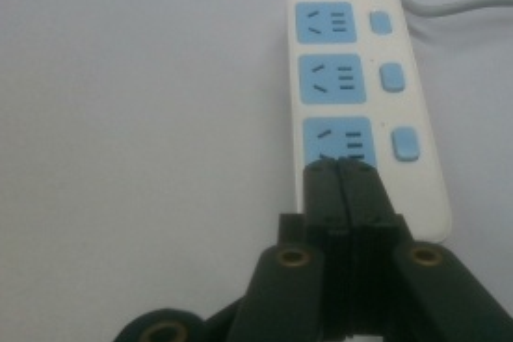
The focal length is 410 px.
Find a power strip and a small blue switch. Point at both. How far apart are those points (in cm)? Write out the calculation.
Power strip: at (359, 108), depth ~ 20.9 cm
Small blue switch: at (404, 134), depth ~ 20.0 cm
Offset across the image ~ 2.5 cm
Depth offset = 20.9 - 20.0 = 0.9 cm
Total distance = sqrt(offset across the image**2 + depth offset**2) = sqrt(2.5**2 + 0.9**2) = 2.7 cm
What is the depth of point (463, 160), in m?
0.232
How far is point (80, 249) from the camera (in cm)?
19.9
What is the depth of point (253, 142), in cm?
23.1
